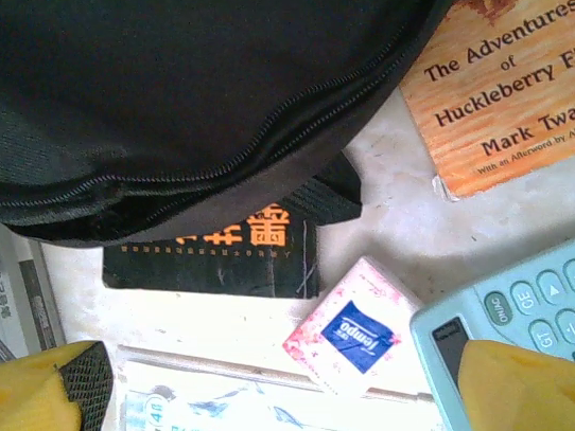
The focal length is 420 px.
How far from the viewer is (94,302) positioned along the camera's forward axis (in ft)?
1.03

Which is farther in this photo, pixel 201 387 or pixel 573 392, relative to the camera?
pixel 201 387

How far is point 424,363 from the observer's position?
0.700 ft

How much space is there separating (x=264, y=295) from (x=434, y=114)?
0.477 feet

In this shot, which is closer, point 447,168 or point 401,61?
point 401,61

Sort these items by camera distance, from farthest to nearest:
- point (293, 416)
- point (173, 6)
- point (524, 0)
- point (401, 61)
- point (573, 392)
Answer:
point (293, 416) > point (524, 0) > point (173, 6) > point (401, 61) > point (573, 392)

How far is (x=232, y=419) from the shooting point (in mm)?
289

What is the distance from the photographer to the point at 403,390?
10.17 inches

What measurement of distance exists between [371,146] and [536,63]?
0.307ft

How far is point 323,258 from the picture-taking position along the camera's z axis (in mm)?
265

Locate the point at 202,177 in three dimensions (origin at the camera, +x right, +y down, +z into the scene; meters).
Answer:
(-0.030, -0.013, 0.147)

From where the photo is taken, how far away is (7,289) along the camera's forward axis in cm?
30.7

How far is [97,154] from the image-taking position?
0.15m

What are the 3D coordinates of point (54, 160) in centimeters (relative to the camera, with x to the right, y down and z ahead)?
(-8.3, -2.0, 14.6)

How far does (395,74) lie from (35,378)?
0.14 meters

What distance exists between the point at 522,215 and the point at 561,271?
0.04 meters

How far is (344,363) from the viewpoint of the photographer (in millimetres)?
238

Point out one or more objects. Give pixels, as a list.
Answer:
- student bag (155, 72)
